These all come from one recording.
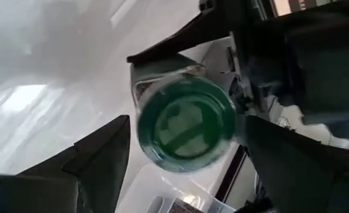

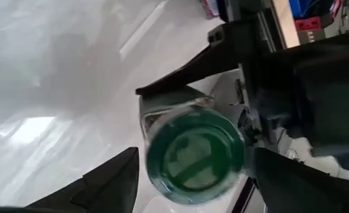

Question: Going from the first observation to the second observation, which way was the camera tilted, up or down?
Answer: up

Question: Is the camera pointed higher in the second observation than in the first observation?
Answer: yes

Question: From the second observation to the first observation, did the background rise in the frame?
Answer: yes

